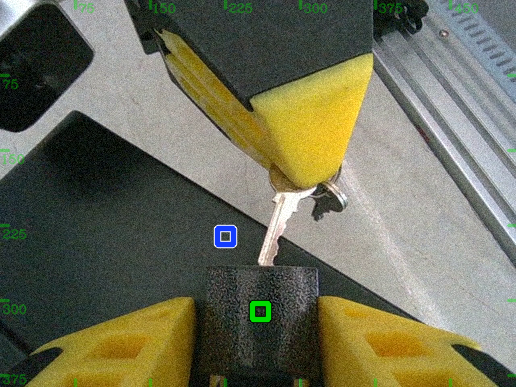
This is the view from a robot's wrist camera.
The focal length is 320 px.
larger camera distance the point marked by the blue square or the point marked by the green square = The point marked by the blue square.
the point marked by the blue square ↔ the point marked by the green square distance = 0.03 m.
